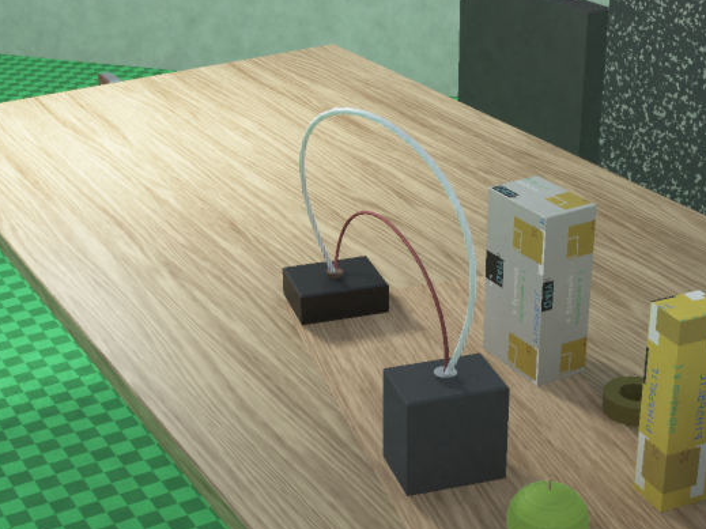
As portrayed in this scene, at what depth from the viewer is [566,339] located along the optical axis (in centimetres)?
130.6

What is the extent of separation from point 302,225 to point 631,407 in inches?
22.82

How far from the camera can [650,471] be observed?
3.680 feet

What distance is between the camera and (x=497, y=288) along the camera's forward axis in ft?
4.372

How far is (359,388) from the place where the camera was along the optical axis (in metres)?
1.311

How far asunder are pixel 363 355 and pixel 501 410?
0.266 metres

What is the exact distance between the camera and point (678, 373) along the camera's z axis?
3.490 ft

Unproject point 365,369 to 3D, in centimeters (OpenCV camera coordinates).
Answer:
(1.2, 10.6, 134.5)

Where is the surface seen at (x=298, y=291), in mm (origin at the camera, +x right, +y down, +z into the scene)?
(-59, 29, 1429)

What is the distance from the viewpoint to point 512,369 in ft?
4.404

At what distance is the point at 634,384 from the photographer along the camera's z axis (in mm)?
1276

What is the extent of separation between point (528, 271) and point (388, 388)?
213 millimetres

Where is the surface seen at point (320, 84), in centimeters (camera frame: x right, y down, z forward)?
(-5.5, -30.1, 221.8)

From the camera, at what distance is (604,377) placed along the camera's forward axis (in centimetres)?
132.6

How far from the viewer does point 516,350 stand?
1.327 meters
